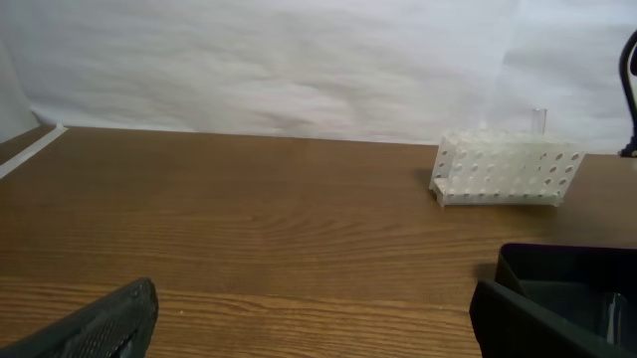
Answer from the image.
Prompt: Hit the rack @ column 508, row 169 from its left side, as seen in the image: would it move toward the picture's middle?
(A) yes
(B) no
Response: B

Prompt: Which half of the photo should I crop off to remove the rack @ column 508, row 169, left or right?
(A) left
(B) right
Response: B

